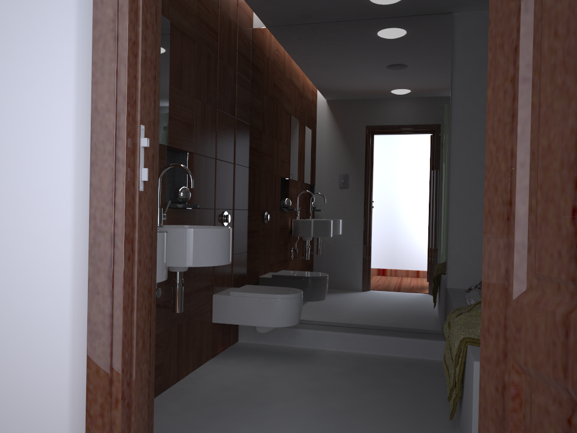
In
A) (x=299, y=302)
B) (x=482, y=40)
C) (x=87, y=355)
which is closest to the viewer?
(x=87, y=355)

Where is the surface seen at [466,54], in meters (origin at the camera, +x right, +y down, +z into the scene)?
(1.20, -1.09, 3.38)

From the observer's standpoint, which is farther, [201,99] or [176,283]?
[201,99]

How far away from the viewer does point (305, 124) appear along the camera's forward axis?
365 centimetres

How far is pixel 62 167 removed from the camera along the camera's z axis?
1.10 metres

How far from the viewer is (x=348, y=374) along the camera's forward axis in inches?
115

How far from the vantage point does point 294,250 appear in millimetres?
3673

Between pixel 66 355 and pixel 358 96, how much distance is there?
2884 millimetres

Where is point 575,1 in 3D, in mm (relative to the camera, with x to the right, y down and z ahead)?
(367, -274, 639)

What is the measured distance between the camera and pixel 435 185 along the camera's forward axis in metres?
3.42

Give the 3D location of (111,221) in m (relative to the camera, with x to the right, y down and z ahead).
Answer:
(-0.36, 0.01, 1.01)

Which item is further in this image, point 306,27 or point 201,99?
point 306,27

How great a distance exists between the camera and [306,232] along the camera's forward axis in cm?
365

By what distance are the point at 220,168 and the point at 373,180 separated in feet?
3.54

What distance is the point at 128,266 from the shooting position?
1022 millimetres

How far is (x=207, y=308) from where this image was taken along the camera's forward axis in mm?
3101

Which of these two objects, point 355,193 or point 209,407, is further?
point 355,193

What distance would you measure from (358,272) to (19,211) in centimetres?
270

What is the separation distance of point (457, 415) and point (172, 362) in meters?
1.45

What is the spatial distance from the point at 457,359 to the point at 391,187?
1.67m

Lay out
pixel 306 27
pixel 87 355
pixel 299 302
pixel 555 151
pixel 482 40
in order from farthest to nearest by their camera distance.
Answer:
1. pixel 306 27
2. pixel 482 40
3. pixel 299 302
4. pixel 87 355
5. pixel 555 151

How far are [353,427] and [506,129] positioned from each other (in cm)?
179

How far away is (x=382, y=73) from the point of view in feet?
11.5
